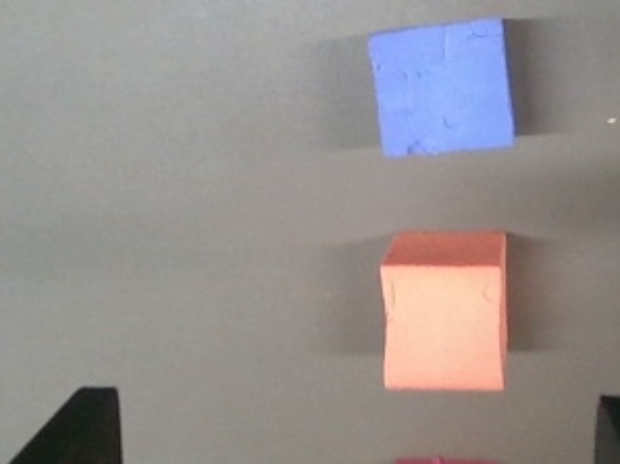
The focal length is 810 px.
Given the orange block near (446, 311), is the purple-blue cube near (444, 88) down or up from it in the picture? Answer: Up
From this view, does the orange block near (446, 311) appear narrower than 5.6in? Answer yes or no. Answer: Yes
